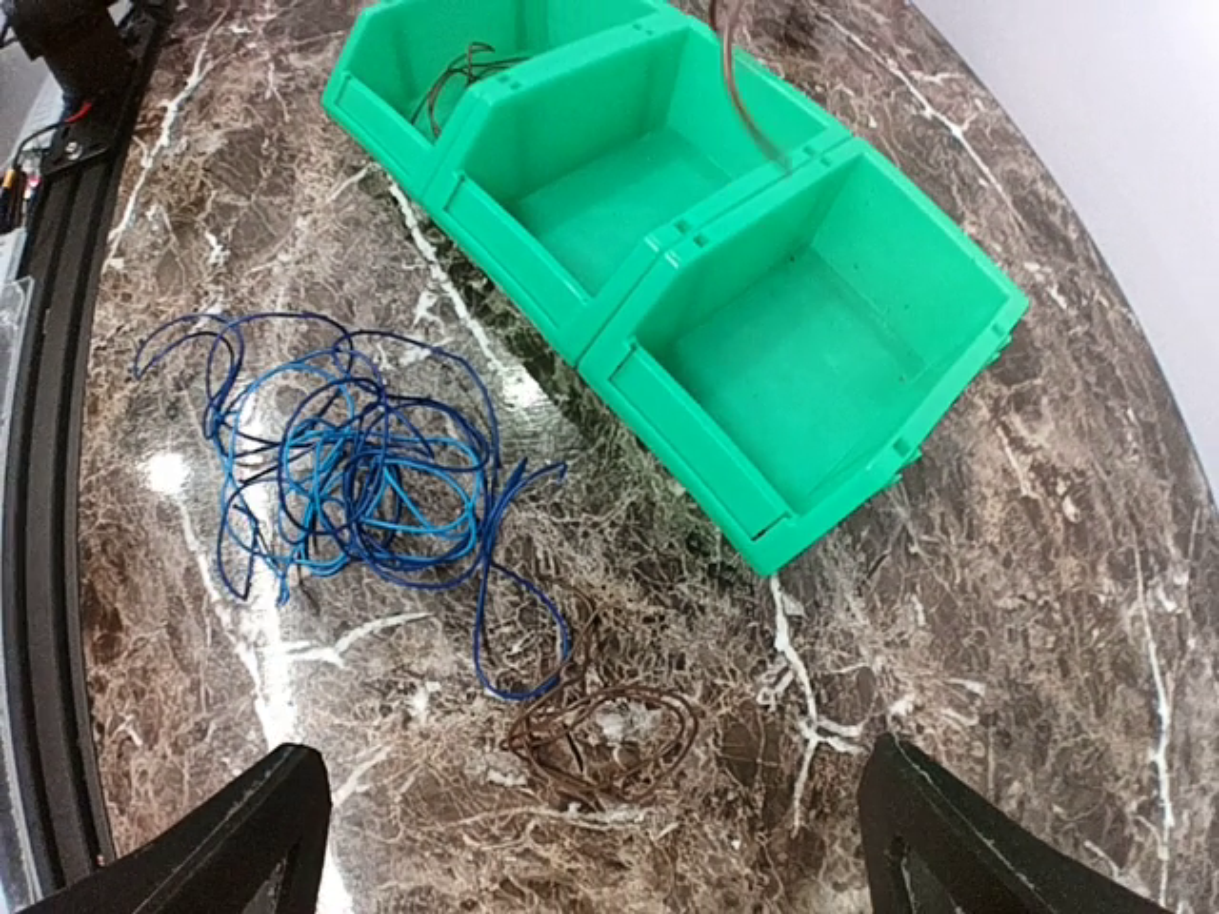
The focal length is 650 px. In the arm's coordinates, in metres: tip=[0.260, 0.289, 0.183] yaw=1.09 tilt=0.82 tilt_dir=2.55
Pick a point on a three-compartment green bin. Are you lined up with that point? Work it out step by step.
Three-compartment green bin: at (785, 318)
Where the gripper would land if lowered vertically: (549, 733)
Gap right in the picture ≈ 0.120 m
Gap up in the picture ≈ 0.200 m
Picture right, in the arm's axes = (cos(yaw), sin(yaw)) = (cos(1.09), sin(1.09)) = (0.462, 0.887)
Picture up, in the arm's axes = (-sin(yaw), cos(yaw)) = (-0.887, 0.462)
Move = gap right × picture right + gap up × picture up = 0.120 × (0.462, 0.887) + 0.200 × (-0.887, 0.462) = (-0.122, 0.199) m
Goal = tip + move = (0.260, 0.289) + (-0.122, 0.199) = (0.138, 0.488) m
Distance to move = √((-0.122)² + 0.199²) = 0.233 m
Lined up (within 0.02 m)? 0.233 ≥ 0.02, so no
